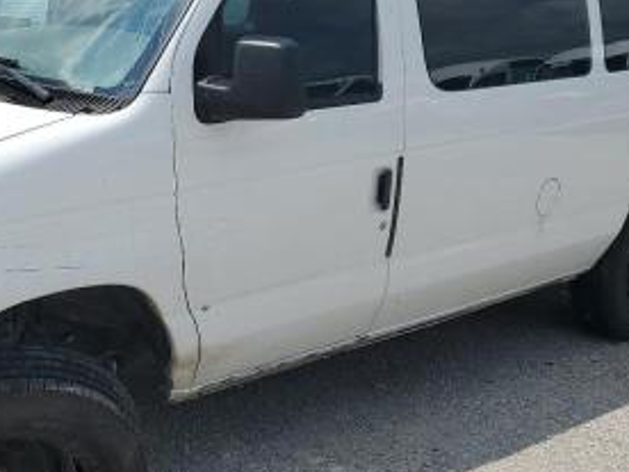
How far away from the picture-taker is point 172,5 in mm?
3741

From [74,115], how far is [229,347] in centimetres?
100

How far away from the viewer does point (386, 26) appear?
172 inches

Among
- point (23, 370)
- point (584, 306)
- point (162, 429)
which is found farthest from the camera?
point (584, 306)

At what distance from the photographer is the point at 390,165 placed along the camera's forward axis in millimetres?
4395

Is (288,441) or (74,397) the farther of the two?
(288,441)

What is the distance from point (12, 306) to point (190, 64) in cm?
93

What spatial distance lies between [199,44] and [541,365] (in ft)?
9.47

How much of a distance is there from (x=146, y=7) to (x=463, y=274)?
185 centimetres

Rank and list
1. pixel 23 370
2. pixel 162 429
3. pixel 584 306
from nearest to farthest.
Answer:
1. pixel 23 370
2. pixel 162 429
3. pixel 584 306

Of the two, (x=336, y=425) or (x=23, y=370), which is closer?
(x=23, y=370)

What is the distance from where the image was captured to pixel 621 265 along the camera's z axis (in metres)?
6.12

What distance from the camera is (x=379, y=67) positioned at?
4.35 meters

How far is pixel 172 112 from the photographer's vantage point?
143 inches

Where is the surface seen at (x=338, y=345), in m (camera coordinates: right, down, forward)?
(0.09, 0.41, 4.57)

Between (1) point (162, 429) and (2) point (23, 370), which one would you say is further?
(1) point (162, 429)

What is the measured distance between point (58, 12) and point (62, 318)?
1.00 m

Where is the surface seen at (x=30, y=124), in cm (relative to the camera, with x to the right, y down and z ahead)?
(-81, -32, 339)

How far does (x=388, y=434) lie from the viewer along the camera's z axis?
4.90m

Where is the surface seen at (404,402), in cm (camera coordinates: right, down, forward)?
(38, 71, 527)

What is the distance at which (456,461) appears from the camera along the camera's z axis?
4.73m

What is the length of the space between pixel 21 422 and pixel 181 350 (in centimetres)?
62

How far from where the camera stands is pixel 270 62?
354 cm
